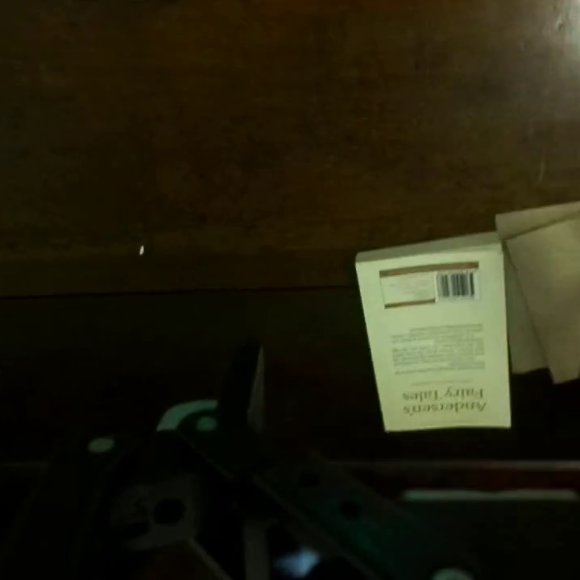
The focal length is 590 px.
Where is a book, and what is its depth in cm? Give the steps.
Position in the image: (430, 284)
Edges: (368, 335), (505, 329)
Size in pixels = √((505 - 368)² + (335 - 329)²) = 137 px
Actual size ≈ 12.4 cm
Depth = focal length × actual size / size in pixels = 590 × 12.4 / 137 = 53.4 cm
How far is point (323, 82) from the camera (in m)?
0.482
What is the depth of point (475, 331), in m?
0.536
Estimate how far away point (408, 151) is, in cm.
50.2
